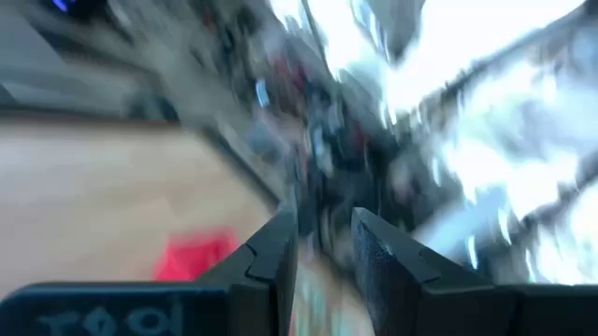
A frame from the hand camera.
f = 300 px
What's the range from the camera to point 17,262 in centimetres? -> It's about 24.7 centimeters away.
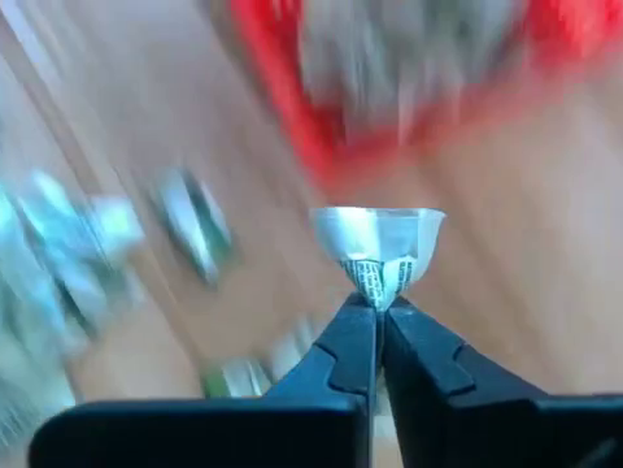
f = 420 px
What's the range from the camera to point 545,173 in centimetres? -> It's about 19.0 centimeters away.
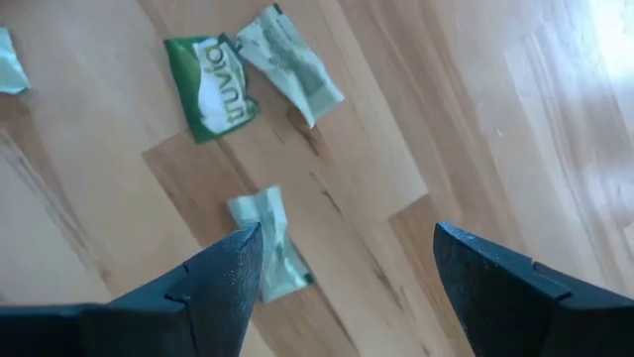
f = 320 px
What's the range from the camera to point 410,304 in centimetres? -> It's about 20.7 centimeters away.
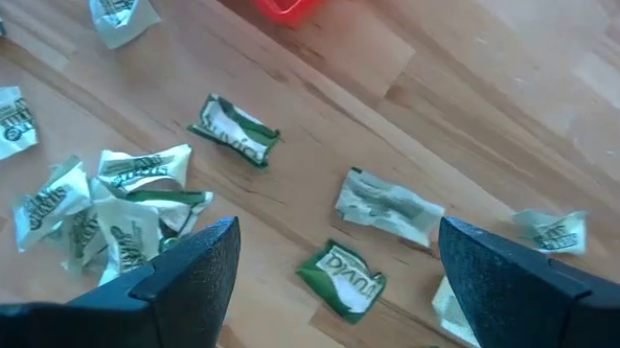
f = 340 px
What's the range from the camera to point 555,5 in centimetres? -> It's about 20.0 centimeters away.
